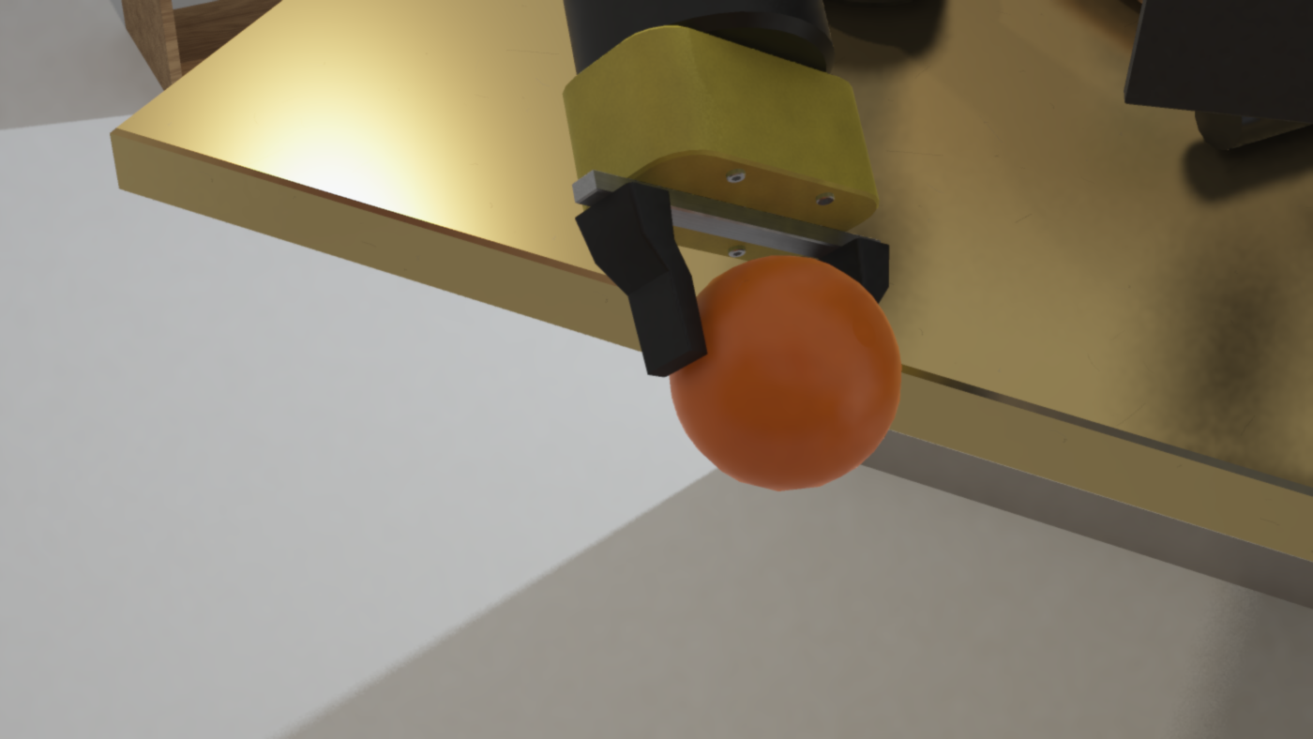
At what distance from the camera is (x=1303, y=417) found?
63.9 cm

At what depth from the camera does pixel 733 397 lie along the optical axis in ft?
1.54

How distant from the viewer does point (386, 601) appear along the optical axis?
5.723 ft

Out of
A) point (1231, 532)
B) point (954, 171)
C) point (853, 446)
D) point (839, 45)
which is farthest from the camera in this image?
point (839, 45)

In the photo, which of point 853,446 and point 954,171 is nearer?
point 853,446

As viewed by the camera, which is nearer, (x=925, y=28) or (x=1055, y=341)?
(x=1055, y=341)

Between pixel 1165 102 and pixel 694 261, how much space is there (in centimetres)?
17.3

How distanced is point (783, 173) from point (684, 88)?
36 mm

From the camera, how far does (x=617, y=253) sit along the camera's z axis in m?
0.48

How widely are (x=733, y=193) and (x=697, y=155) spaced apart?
0.091 feet

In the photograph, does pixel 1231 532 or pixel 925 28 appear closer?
pixel 1231 532

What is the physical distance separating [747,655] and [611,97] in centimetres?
126.0

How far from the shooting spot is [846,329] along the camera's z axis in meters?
0.47

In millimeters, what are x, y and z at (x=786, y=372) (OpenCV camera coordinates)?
(31, 1, 465)

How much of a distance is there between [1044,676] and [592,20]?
1.29m

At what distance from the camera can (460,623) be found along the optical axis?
1.73m

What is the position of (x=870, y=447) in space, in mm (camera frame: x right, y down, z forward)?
(54, 20, 485)

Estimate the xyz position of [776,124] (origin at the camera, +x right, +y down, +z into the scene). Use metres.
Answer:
(0.031, -0.064, 0.503)

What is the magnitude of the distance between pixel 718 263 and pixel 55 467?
1.33 m

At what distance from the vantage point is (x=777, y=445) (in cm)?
47.1

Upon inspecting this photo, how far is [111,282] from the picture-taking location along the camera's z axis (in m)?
2.10

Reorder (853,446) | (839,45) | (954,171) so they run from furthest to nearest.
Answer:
(839,45) → (954,171) → (853,446)

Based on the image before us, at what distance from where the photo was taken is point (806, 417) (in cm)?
46.8
